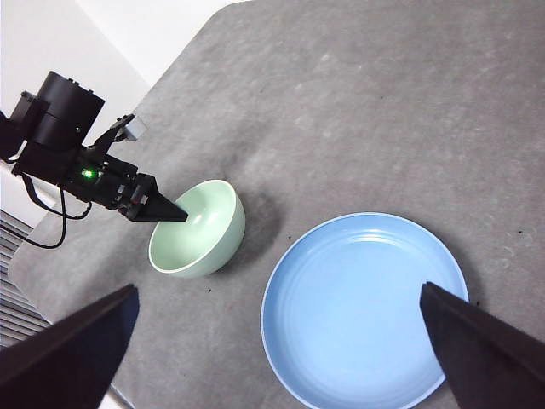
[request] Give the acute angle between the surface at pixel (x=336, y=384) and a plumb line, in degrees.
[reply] 76°
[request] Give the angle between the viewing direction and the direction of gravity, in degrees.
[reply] 45°
